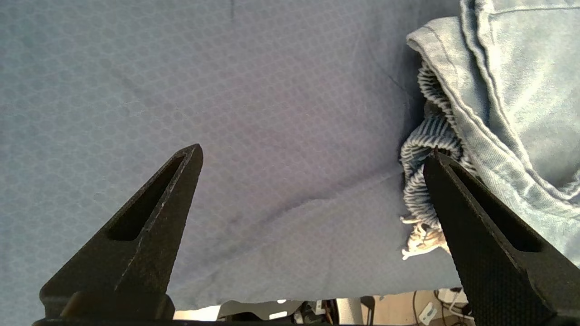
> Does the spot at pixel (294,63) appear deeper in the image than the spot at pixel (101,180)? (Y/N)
Y
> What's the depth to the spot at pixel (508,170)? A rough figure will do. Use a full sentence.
In this image, the depth of the spot at pixel (508,170) is roughly 22cm.
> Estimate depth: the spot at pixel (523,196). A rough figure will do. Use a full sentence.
The spot at pixel (523,196) is at a depth of 23cm.
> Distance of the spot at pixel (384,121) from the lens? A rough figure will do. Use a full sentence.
The range from the camera to the spot at pixel (384,121) is 27cm.
